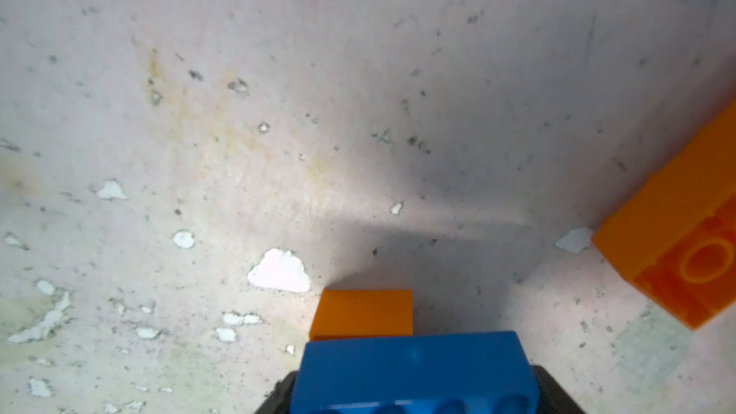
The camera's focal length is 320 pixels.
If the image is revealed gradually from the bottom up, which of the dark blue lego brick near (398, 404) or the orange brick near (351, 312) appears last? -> The orange brick.
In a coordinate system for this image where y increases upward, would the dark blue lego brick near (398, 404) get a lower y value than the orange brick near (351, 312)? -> Yes.
